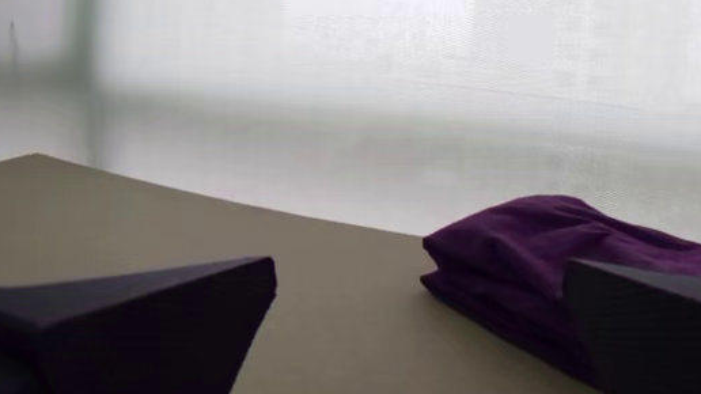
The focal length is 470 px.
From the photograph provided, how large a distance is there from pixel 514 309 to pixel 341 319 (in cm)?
14.2

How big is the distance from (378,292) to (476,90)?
12.60 inches

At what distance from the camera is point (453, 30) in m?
0.590

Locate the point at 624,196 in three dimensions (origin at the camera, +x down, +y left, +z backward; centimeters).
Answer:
(0.6, -37.7, -56.9)

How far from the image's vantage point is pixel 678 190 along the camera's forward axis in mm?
540

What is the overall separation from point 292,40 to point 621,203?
534 mm

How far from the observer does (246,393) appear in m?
0.287

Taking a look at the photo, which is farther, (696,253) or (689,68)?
(689,68)

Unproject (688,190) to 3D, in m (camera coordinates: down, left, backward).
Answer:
(0.002, -0.472, -0.535)

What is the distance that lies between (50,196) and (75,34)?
405 millimetres

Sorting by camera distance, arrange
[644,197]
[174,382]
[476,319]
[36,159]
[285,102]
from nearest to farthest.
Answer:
[174,382] → [476,319] → [644,197] → [285,102] → [36,159]

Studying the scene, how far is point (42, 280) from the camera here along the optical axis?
37.7 centimetres

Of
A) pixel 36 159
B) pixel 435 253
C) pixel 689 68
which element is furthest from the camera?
pixel 36 159

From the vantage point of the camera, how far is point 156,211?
0.600 m

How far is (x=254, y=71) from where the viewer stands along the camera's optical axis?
2.297 ft

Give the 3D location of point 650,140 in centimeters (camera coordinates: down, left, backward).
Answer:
(-7.1, -40.5, -53.8)

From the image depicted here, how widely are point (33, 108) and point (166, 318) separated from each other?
44.56 inches

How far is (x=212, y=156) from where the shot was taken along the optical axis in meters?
0.764

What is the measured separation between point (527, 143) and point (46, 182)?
29.97 inches

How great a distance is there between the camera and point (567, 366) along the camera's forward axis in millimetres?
304

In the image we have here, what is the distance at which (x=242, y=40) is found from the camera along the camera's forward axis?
0.693 meters

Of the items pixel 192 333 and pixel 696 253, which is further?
pixel 696 253
